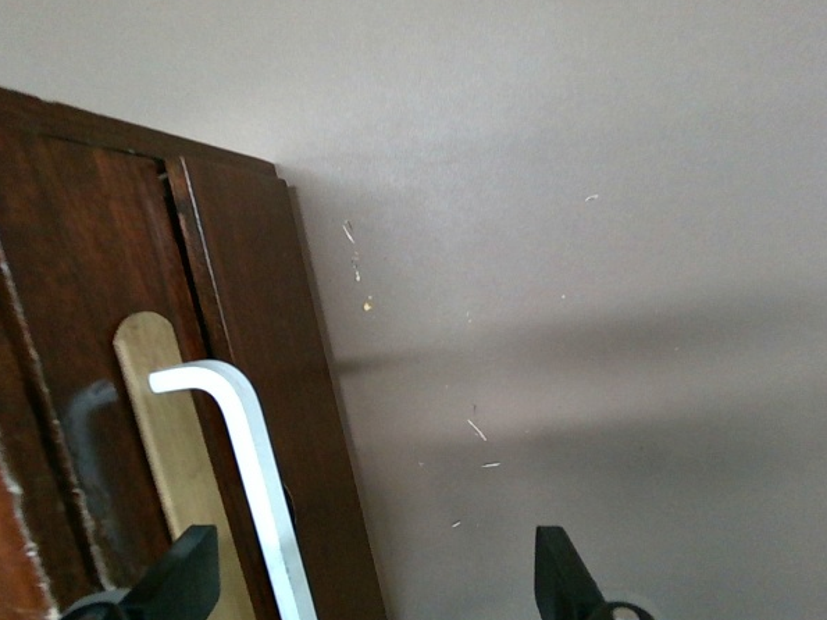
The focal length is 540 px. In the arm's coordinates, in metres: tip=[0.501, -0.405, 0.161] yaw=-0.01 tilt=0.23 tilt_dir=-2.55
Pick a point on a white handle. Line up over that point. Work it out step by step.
White handle: at (214, 377)
Spot straight below the gripper: (447, 377)
Gap right in the image: about -0.056 m
Gap up in the image: about 0.046 m
Image right, in the arm's axes = (cos(yaw), sin(yaw)) = (cos(-0.01), sin(-0.01)) = (1.000, -0.010)
Image up, in the arm's axes = (-sin(yaw), cos(yaw)) = (0.010, 1.000)
Move = gap right * image right + gap up * image up = -0.056 * (1.000, -0.010) + 0.046 * (0.010, 1.000) = (-0.056, 0.047) m
Target = tip + move = (0.501, -0.405) + (-0.056, 0.047) = (0.445, -0.358) m
Length of the move = sqrt((-0.056)^2 + 0.047^2) = 0.073 m
Lined up to begin with (within 0.02 m)? 0.073 >= 0.02, so no
